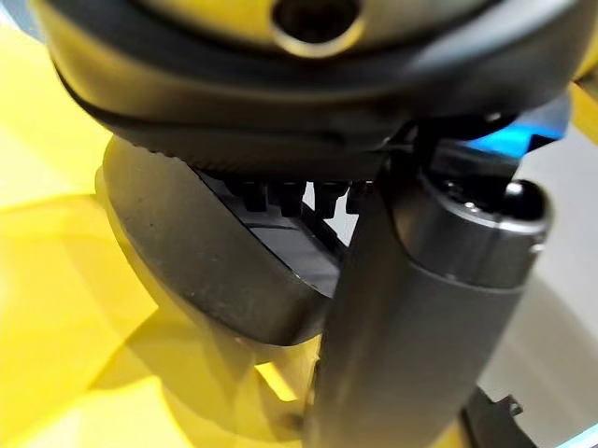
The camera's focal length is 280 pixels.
i need the depth for pixel (105, 385)
A. 46 mm B. 179 mm C. 91 mm D. 24 mm
C

how far away is pixel (129, 388) from pixel (355, 255)
A. 90 mm B. 129 mm C. 63 mm
A

Estimate the true distance between pixel (105, 385) and pixel (369, 274).
A. 94 mm B. 47 mm
A

Tell me the distance from the viewpoint to pixel (369, 274).
A. 42 mm B. 64 mm
B

Does pixel (355, 255) or pixel (35, 300) sit farther from the camera?
A. pixel (35, 300) B. pixel (355, 255)
A

How far does pixel (129, 388) lie from the point of view of this shot?
A. 22 mm B. 193 mm C. 94 mm D. 46 mm
C

how far away is pixel (72, 338) from the camera in this shot
A. 155 mm B. 93 mm
B

Pixel (480, 343) from pixel (72, 338), distance?
A. 123 mm B. 203 mm C. 335 mm
A

